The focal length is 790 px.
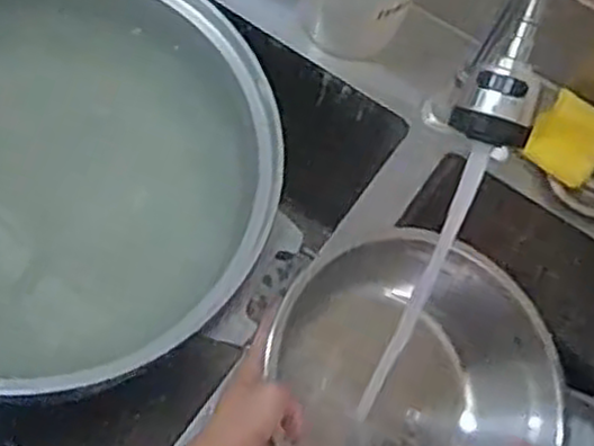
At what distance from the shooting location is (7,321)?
800 mm

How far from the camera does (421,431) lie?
69.2 cm

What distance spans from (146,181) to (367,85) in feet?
0.830

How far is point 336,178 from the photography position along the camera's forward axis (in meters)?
0.838

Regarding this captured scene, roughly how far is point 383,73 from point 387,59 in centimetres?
1.6

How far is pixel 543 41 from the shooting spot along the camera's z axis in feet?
2.675

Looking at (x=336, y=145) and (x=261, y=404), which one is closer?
(x=261, y=404)

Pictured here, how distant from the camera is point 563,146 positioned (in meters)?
0.801

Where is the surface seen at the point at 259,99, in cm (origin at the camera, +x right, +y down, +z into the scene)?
(-3.8, -12.0, 76.3)

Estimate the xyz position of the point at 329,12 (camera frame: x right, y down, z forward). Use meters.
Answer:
(0.032, -0.220, 0.827)

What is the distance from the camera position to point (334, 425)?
66.0 centimetres

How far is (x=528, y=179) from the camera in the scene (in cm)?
80.7

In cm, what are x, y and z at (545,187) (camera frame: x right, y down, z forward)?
(22.7, -3.7, 80.8)

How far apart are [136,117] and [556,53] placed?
0.420 metres

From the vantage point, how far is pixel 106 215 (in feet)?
2.731

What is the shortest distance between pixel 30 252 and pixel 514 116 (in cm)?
50.7

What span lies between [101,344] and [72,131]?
0.229 m

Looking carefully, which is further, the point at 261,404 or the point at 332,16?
the point at 332,16

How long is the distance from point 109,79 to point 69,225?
6.41 inches

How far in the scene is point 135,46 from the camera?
80.2 centimetres
